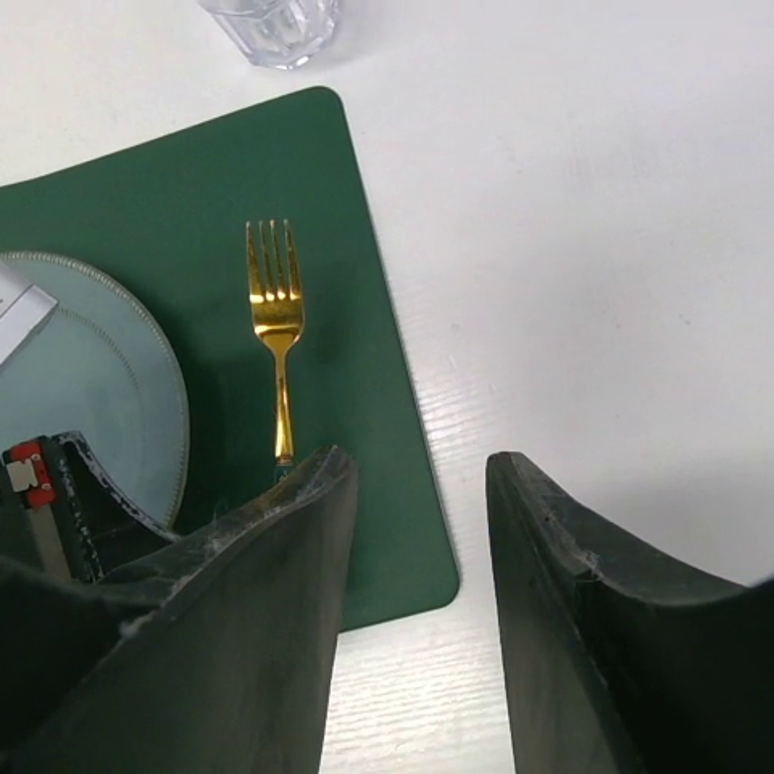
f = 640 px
The forward offset of the plate at (99, 374) from the gripper's fingertips along the gripper's axis is 14.5 centimeters.
The forward offset of the fork at (274, 286) from the gripper's fingertips along the gripper's axis is 15.5 centimeters.
The forward offset of the placemat at (155, 210) from the gripper's fingertips along the gripper's axis is 23.2 centimeters.
In this image, the placemat at (155, 210) sits on the gripper's left.
From the hand's current position, the plate at (99, 374) is to the left.
The off-center distance of the fork at (274, 286) from the gripper centerline is 7.4 centimeters left.
